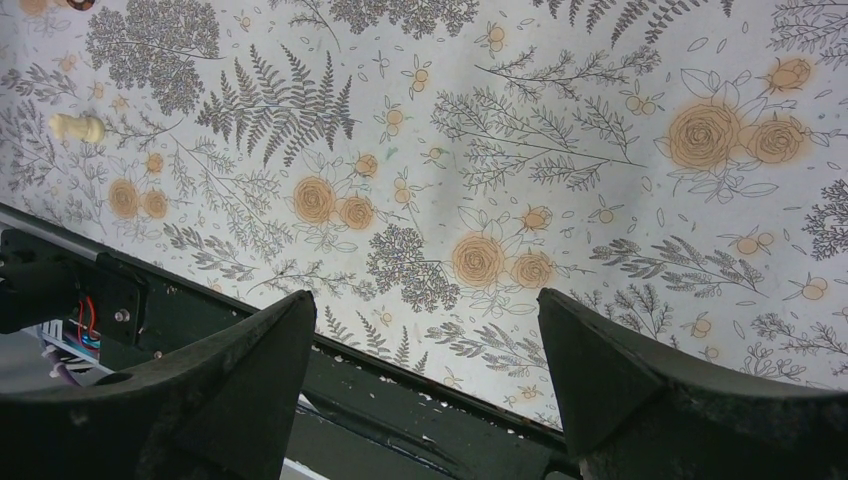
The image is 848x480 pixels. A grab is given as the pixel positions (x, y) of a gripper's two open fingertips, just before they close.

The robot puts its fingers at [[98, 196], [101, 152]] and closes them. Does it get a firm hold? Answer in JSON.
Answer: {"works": false, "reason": "misses"}

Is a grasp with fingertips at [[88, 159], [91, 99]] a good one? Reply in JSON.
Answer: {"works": true}

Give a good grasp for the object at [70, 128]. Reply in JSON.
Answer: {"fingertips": [[87, 152], [90, 106]]}

